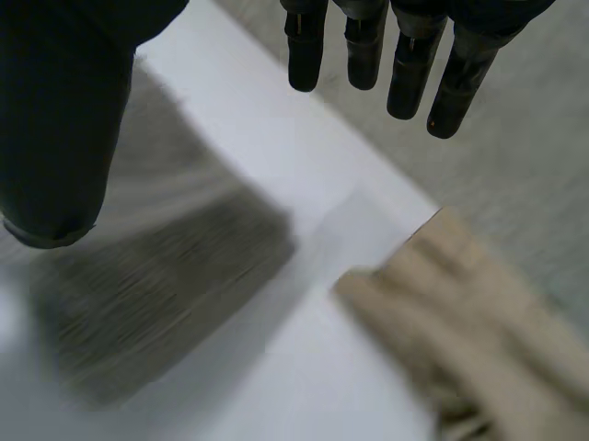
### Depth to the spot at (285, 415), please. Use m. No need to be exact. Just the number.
0.21

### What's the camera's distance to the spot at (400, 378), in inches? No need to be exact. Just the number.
11

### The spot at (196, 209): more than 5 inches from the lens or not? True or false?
true

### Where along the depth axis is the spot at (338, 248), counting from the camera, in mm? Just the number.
356

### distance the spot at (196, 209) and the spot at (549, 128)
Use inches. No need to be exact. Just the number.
20

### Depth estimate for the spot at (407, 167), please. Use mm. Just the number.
604

